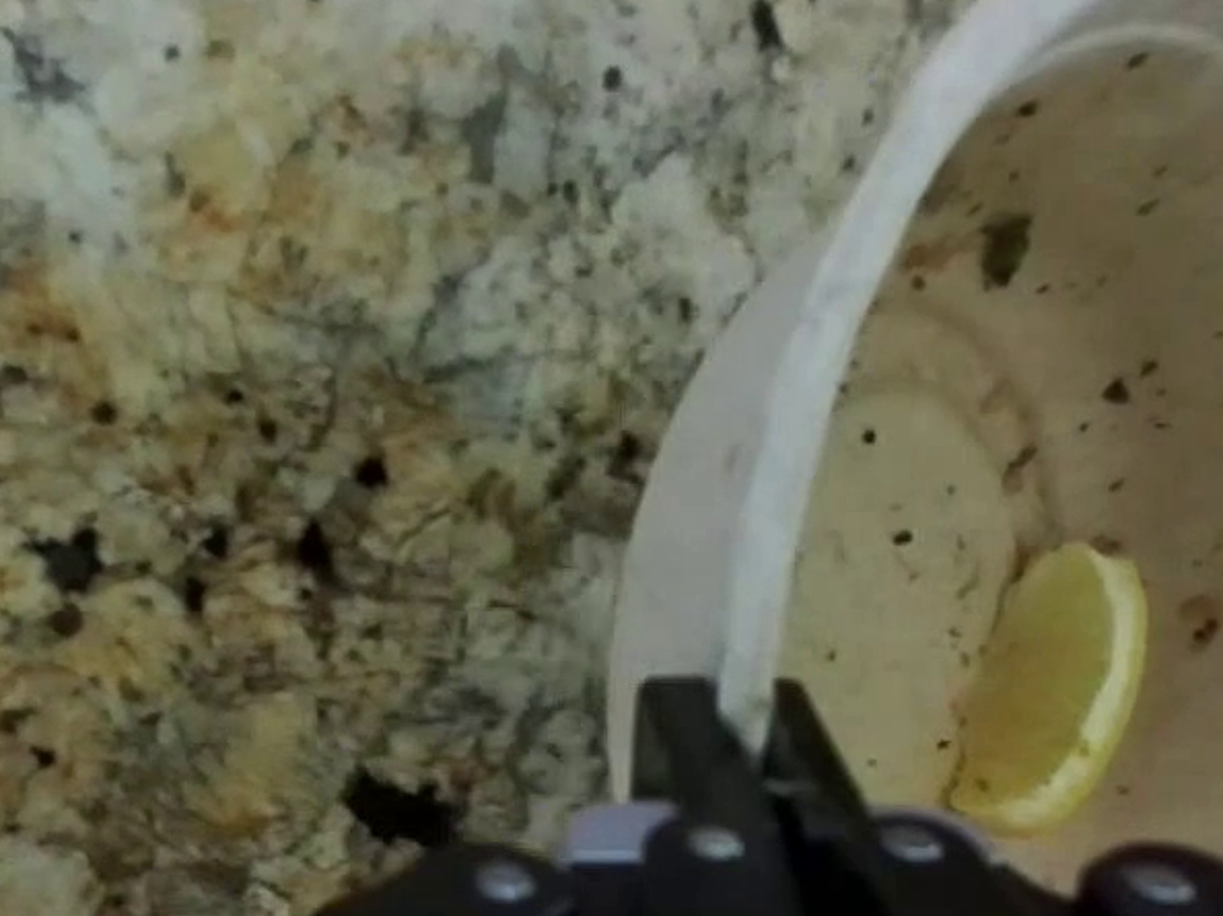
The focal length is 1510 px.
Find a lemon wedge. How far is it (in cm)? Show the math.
Location: (1057, 690)
Endpoints: (979, 665), (1129, 721)
Span in the image = √((1129 - 979)² + (721 - 665)²) = 160 px
Actual span ≈ 2.8 cm
Depth = focal length × actual span / span in the image = 1510 × 2.8 / 160 = 26.4 cm
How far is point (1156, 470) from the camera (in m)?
0.287
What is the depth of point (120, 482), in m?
0.258
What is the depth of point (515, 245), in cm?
29.0
